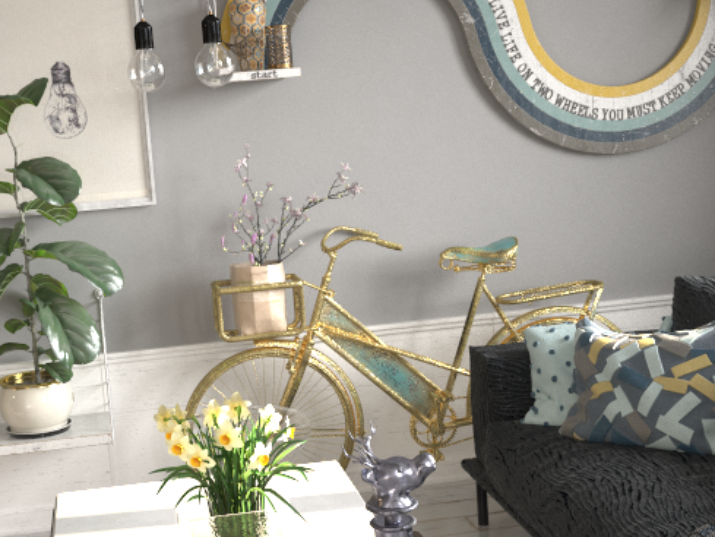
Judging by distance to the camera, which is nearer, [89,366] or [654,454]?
[654,454]

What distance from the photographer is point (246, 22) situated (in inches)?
166

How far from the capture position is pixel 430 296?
462 cm

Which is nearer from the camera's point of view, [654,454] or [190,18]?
[654,454]

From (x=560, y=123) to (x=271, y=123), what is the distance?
1026 mm

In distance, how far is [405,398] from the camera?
445cm

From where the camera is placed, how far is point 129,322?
4419 mm

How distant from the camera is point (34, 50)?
4218mm

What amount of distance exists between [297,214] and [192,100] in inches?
21.4

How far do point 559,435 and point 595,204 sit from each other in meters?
1.21

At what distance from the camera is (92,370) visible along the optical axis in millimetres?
4413

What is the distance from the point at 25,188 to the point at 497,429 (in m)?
1.61

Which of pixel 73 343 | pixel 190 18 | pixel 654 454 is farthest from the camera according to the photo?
pixel 190 18

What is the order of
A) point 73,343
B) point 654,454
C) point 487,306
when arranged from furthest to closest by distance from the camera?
point 487,306 → point 73,343 → point 654,454

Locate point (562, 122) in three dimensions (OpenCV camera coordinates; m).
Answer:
(0.72, -0.52, 4.60)

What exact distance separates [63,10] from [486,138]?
1.52m

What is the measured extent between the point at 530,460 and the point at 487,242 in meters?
1.16

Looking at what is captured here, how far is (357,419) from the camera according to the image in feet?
14.6

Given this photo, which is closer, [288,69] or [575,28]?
[288,69]

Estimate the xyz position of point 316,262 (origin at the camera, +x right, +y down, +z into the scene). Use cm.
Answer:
(-14, -2, 452)

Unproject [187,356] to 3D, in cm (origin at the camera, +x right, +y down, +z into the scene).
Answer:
(-59, 30, 447)

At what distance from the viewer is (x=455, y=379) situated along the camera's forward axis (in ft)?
14.7

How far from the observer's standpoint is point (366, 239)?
4.12 m
